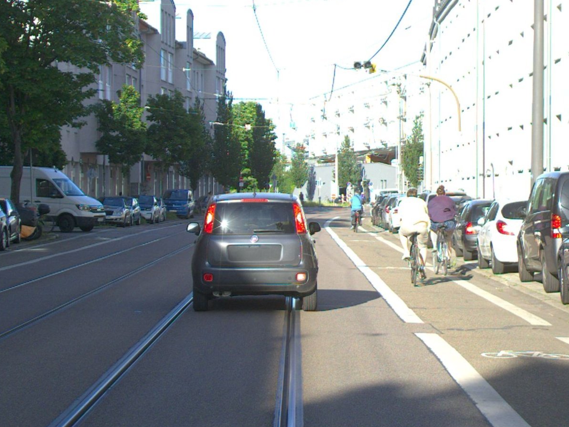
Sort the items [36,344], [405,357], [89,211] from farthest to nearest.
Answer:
[89,211], [36,344], [405,357]

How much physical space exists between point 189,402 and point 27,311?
8851 mm

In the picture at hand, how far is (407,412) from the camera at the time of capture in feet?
36.4

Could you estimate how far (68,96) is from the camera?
55.8m

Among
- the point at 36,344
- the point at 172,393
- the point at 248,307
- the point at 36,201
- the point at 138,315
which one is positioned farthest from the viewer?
the point at 36,201

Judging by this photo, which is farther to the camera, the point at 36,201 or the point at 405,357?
the point at 36,201

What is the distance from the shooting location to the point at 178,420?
426 inches

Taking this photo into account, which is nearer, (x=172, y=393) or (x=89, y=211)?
(x=172, y=393)

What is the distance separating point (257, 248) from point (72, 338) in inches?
155

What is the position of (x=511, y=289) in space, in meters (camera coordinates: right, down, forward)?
(3.68, 1.23, 26.33)

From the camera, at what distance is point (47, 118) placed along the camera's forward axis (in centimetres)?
5560

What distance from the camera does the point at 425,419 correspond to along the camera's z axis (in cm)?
1087

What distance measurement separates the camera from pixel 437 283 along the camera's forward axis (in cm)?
2756

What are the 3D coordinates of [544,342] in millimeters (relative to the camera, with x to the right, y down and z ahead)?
(2715, 1338, 17020)

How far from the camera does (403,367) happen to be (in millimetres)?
14116

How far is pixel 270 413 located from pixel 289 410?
20 cm

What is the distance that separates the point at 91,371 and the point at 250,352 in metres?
2.04

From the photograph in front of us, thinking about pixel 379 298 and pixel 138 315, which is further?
pixel 379 298

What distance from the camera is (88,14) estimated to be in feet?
178

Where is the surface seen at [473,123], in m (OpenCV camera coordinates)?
(8.92, -4.23, 76.97)

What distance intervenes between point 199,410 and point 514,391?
2.63 m

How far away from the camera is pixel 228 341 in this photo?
16209mm

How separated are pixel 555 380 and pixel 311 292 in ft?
24.3
